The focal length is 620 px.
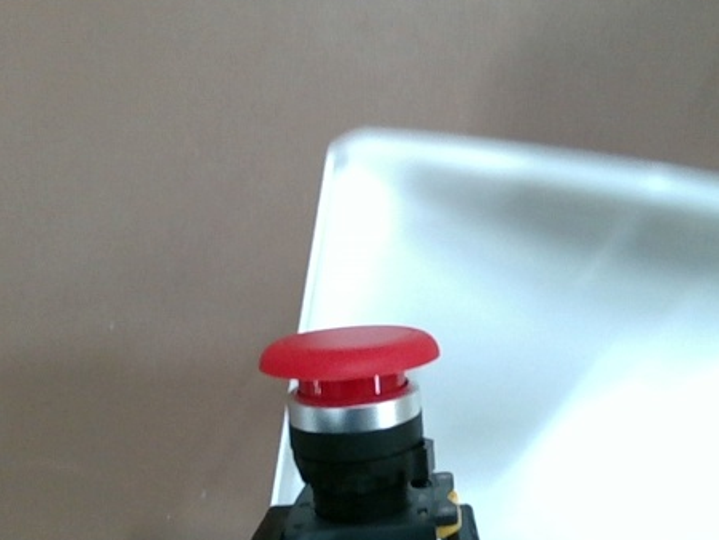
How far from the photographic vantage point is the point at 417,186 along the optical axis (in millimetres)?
302

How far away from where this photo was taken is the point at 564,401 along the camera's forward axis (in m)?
0.300

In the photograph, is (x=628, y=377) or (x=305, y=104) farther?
(x=305, y=104)

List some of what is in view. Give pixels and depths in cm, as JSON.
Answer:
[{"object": "cap", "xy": [349, 355], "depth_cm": 12.9}]

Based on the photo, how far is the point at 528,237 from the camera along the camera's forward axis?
29.8 cm

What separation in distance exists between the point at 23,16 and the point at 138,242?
12.3 cm

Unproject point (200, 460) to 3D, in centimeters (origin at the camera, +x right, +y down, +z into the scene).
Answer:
(-9.1, 11.0, 35.7)

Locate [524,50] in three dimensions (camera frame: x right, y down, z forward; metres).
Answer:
(0.086, -0.114, 0.321)

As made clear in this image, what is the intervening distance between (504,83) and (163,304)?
217 mm

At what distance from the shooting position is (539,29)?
320 millimetres

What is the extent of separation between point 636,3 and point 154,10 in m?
0.246

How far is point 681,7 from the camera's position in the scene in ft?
1.029

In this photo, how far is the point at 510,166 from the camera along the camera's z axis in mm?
312

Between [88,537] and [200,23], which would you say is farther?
[88,537]

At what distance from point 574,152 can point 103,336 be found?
0.904 feet

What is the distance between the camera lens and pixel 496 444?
0.302m

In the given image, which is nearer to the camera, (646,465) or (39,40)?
(646,465)

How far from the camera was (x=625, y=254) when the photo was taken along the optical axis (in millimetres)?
293
